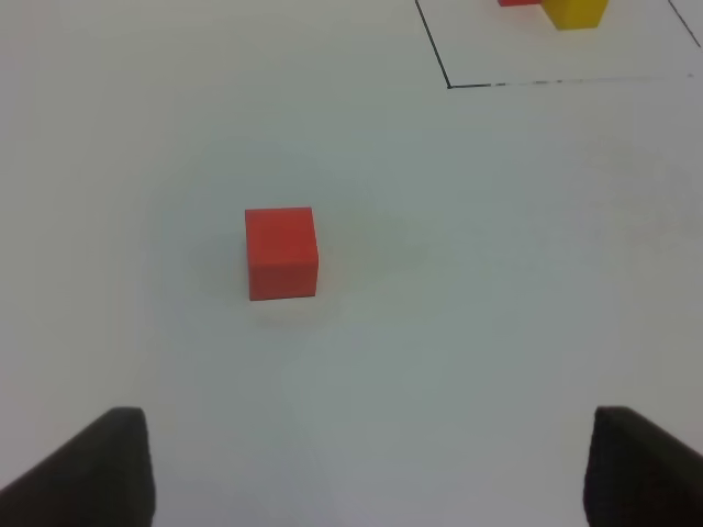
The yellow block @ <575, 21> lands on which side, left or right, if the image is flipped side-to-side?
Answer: left
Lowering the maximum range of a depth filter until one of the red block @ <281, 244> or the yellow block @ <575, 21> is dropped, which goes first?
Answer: the yellow block
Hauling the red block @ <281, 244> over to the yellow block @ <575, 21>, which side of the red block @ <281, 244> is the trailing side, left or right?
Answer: left
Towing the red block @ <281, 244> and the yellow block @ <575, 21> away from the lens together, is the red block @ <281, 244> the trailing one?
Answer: yes
